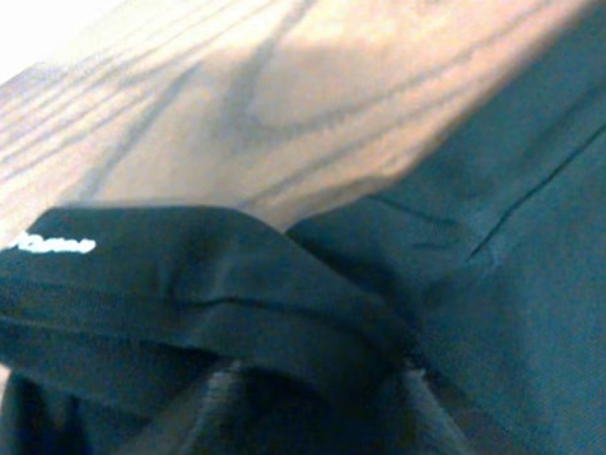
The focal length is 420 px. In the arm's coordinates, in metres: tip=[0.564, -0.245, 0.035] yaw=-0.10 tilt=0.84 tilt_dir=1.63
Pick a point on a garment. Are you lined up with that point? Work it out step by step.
Garment: pixel (521, 273)
Going straight down, the gripper lands at: (330, 378)
Gap right in the picture ≈ 0.056 m
Gap up in the picture ≈ 0.031 m
Picture right, in the arm's axes = (cos(yaw), sin(yaw)) = (cos(-0.10), sin(-0.10)) = (0.995, -0.100)
Picture up, in the arm's axes = (-sin(yaw), cos(yaw)) = (0.100, 0.995)
Move = gap right * picture right + gap up * picture up = 0.056 * (0.995, -0.100) + 0.031 * (0.100, 0.995) = (0.059, 0.025) m
Goal = tip + move = (0.564, -0.245) + (0.059, 0.025) = (0.623, -0.220) m
Length of the move = sqrt(0.059^2 + 0.025^2) = 0.064 m
Lined up (within 0.02 m)? 0.064 >= 0.02, so no
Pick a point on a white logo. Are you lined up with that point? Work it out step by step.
White logo: pixel (29, 242)
Going straight down, the gripper lands at: (330, 378)
Gap right in the picture ≈ -0.104 m
Gap up in the picture ≈ 0.042 m
Picture right, in the arm's axes = (cos(yaw), sin(yaw)) = (cos(-0.10), sin(-0.10)) = (0.995, -0.100)
Picture up, in the arm's axes = (-sin(yaw), cos(yaw)) = (0.100, 0.995)
Move = gap right * picture right + gap up * picture up = -0.104 * (0.995, -0.100) + 0.042 * (0.100, 0.995) = (-0.099, 0.052) m
Goal = tip + move = (0.564, -0.245) + (-0.099, 0.052) = (0.465, -0.193) m
Length of the move = sqrt((-0.099)^2 + 0.052^2) = 0.112 m
Lined up (within 0.02 m)? 0.112 >= 0.02, so no
